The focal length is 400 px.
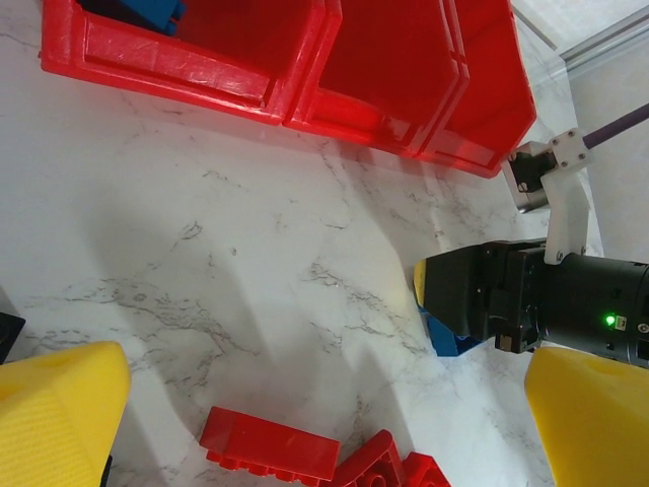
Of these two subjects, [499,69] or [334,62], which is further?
[499,69]

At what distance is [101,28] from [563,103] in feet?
2.306

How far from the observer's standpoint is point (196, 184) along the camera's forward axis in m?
0.227

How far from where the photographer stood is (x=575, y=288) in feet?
0.719

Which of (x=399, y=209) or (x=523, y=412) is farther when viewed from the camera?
(x=523, y=412)

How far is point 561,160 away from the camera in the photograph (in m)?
0.231

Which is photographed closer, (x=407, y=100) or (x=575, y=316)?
(x=575, y=316)

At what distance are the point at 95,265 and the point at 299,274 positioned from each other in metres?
0.116

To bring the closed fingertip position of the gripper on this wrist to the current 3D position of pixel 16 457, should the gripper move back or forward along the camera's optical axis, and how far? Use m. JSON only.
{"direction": "back", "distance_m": 0.035}

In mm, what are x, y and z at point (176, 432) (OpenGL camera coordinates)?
(-71, -93, -192)

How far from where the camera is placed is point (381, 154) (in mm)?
333

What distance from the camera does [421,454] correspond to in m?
0.286

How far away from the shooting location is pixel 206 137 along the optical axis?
0.237 metres

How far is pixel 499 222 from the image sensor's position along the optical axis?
430 mm

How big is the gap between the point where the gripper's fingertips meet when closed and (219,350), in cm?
13.5

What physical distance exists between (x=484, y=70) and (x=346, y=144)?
0.598 feet

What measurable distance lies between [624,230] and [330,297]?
0.609 meters

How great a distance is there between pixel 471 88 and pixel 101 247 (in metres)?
0.360

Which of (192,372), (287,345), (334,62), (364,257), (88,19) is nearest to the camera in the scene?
(88,19)

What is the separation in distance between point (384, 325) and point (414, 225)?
0.308 ft

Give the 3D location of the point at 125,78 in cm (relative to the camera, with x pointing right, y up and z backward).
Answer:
(-9.2, 7.6, -18.3)

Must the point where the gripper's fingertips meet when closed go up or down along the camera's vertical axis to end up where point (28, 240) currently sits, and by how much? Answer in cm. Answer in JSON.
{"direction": "up", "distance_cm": 3.0}

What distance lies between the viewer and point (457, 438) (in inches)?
12.34

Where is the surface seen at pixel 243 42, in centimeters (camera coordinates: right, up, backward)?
(-5.1, 12.8, -25.3)

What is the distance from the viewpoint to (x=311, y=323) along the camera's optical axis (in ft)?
0.833

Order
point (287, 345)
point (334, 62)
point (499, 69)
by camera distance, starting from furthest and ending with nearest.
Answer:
point (499, 69) > point (334, 62) > point (287, 345)

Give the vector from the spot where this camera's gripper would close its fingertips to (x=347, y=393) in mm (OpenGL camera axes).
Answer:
(15, -69, -163)
